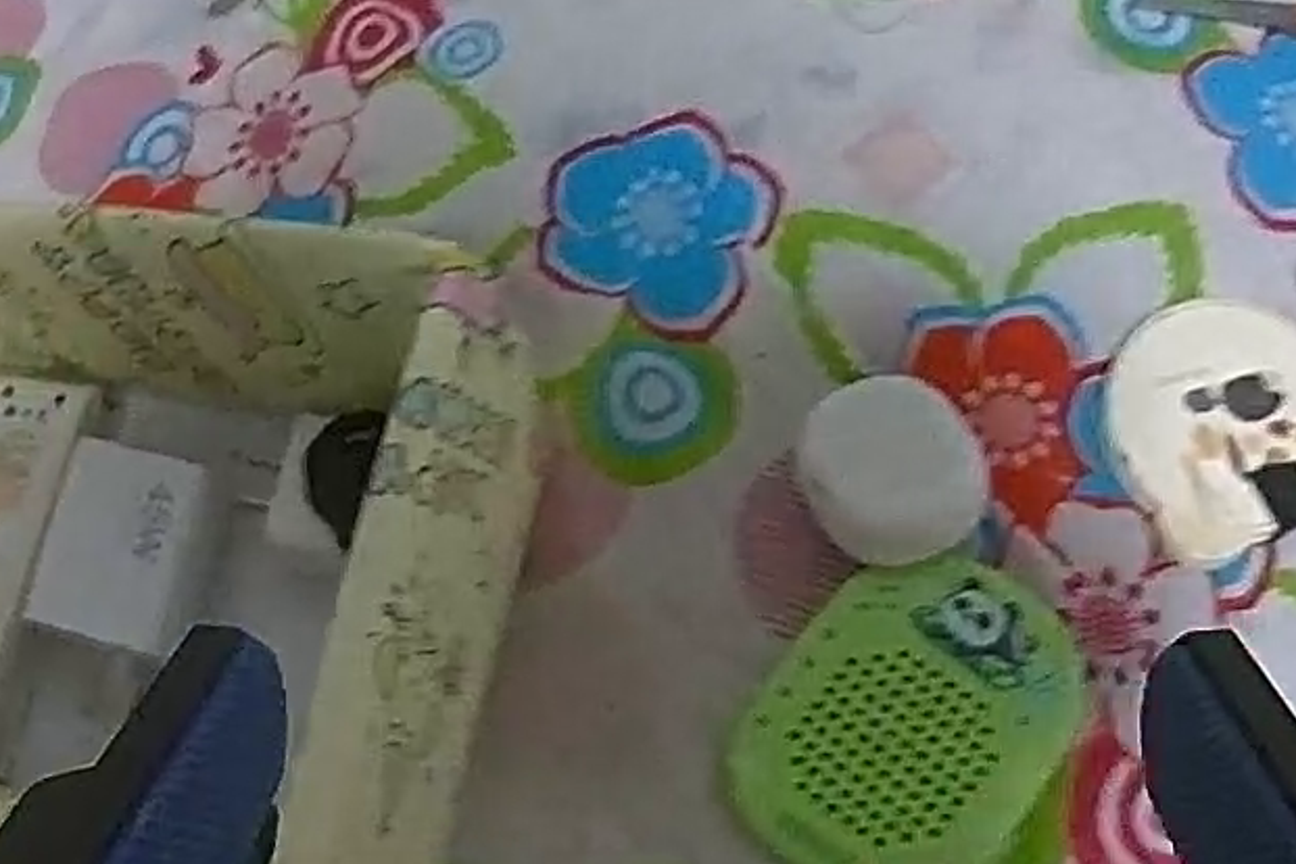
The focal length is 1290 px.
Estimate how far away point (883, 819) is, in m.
0.294
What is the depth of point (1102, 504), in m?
0.338
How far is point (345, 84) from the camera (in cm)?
44.3
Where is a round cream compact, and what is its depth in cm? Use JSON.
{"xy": [1242, 443], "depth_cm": 33.4}
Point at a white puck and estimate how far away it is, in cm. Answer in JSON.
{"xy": [896, 474], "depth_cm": 32.4}
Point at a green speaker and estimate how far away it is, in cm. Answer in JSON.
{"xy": [908, 725], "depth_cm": 30.4}
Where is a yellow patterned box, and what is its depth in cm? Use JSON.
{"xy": [408, 610], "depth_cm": 25.3}
